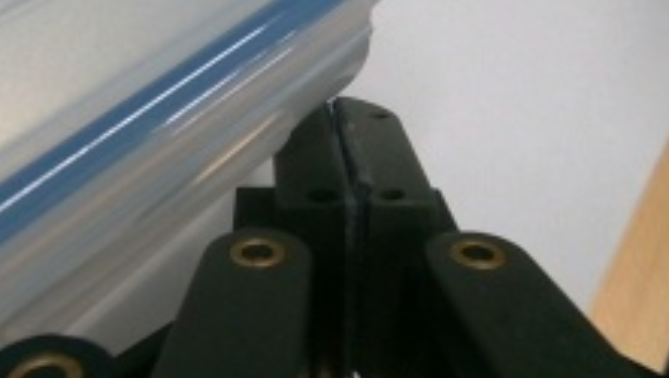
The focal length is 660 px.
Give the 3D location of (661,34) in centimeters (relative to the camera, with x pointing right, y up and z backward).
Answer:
(9.9, 4.7, -20.7)

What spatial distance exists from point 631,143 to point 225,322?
0.149 meters

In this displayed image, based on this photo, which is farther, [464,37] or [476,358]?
[464,37]

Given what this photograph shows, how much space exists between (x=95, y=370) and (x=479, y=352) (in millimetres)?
37

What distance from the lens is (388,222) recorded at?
8.5 cm

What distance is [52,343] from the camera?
0.210 ft

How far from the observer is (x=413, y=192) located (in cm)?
8.8

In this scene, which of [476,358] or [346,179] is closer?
[476,358]

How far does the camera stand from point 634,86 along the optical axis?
0.632ft

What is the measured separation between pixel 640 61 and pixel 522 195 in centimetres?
6.9

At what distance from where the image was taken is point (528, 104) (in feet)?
0.577

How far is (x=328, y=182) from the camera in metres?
0.091

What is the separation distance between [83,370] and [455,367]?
1.46 inches

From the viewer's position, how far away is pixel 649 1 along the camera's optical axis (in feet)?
0.695

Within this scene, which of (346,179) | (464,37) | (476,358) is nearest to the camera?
(476,358)

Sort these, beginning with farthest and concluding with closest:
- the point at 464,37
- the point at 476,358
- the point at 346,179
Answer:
the point at 464,37 → the point at 346,179 → the point at 476,358

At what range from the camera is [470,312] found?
0.069 m

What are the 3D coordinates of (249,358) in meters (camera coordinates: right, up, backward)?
(-0.008, -0.016, -0.062)

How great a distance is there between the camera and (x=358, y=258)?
0.087m

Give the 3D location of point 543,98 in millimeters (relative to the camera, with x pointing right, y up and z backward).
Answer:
(55, 24, -179)

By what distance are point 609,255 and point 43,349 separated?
5.38 inches
